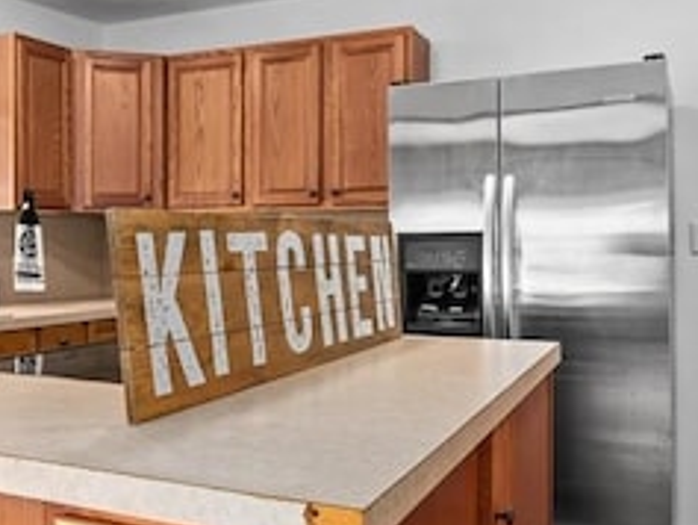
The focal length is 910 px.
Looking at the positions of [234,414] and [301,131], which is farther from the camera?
[301,131]

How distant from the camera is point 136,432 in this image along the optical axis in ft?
3.55

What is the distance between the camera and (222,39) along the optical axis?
4609 millimetres

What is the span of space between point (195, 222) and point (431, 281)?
235 cm

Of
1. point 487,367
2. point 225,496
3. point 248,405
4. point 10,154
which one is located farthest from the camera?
point 10,154

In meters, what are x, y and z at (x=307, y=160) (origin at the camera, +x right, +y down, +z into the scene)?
(-0.20, -0.45, 4.07)

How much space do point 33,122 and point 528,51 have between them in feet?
7.20

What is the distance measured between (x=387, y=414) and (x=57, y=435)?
436 mm

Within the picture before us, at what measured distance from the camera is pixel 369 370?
5.42 feet

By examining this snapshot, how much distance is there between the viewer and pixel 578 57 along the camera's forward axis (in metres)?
3.98

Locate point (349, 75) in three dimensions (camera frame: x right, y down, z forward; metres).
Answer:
(-0.02, -0.81, 3.98)

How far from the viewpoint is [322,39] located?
403 centimetres

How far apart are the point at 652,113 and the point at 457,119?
66 centimetres

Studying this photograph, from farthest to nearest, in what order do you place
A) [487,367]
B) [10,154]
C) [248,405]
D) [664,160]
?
[10,154]
[664,160]
[487,367]
[248,405]

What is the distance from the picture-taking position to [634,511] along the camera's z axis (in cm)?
322

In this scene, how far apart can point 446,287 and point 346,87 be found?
106 centimetres

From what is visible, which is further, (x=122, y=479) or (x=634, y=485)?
(x=634, y=485)

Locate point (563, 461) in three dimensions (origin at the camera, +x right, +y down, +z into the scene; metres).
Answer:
(0.73, 0.70, 3.31)

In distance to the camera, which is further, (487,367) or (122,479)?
(487,367)

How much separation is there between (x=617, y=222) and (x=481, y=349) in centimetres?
139

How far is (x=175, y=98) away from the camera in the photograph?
431cm

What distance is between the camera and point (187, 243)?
1208 millimetres

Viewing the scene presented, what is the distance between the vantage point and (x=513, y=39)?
4.06 m
